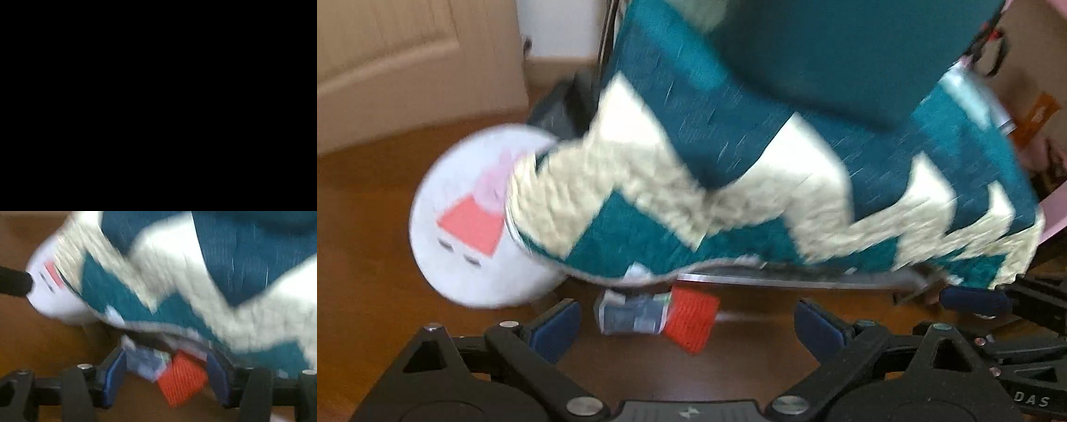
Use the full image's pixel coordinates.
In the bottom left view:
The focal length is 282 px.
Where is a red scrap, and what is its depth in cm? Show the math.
Pixel: (183, 382)
Opposite edges: (170, 364), (194, 395)
Span in the image = sqrt((194 - 170)^2 + (395 - 364)^2) = 39 px
Actual span ≈ 8.4 cm
Distance from the camera = focal length * actual span / span in the image = 282 * 8.4 / 39 = 60.7 cm
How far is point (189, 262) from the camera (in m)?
0.29
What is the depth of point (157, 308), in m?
0.42
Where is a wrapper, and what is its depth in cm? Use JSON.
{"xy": [146, 361], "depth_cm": 58.7}
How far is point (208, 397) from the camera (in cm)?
56.2
